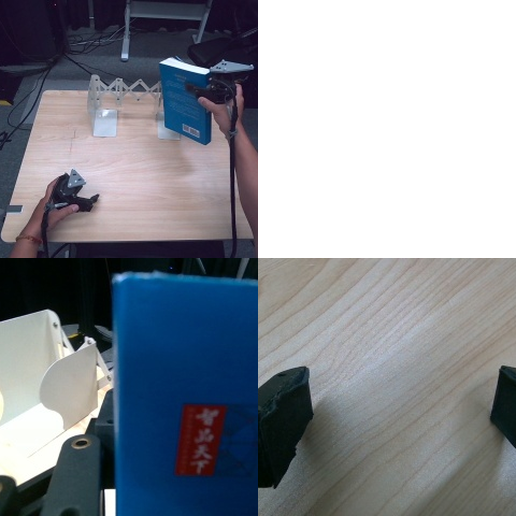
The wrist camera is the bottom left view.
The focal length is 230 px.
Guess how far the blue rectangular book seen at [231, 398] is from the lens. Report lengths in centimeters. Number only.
4.7
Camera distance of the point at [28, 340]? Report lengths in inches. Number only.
14.6
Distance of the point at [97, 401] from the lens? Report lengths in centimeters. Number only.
41.4
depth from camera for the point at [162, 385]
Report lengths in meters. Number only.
0.048
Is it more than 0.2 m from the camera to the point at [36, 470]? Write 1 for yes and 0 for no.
1
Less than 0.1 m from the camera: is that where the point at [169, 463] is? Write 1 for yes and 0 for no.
1
